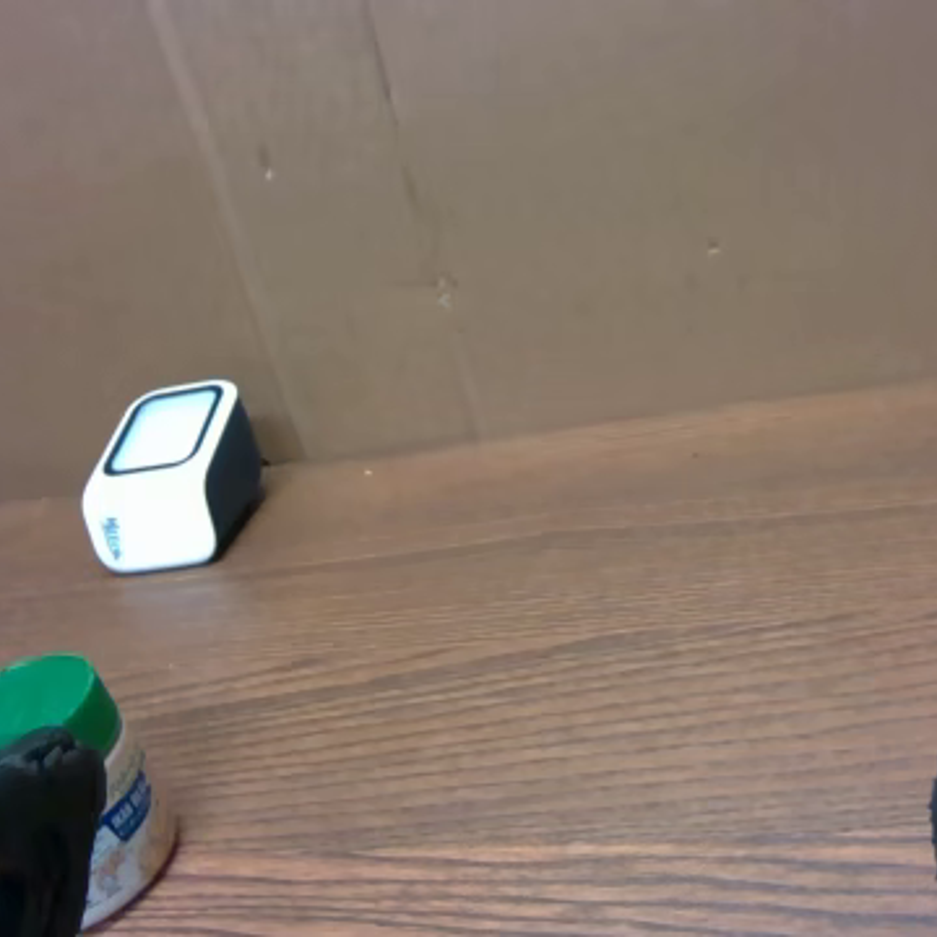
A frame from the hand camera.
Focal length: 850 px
### Measured side to side, is the white barcode scanner at <173, 493> larger than 5.8 centimeters?
yes

### what is distance between the jar at <48, 691> and the white barcode scanner at <173, 493>
approximately 25 centimeters

### What distance is the jar at <48, 691> from the camera at?
approximately 31 centimeters

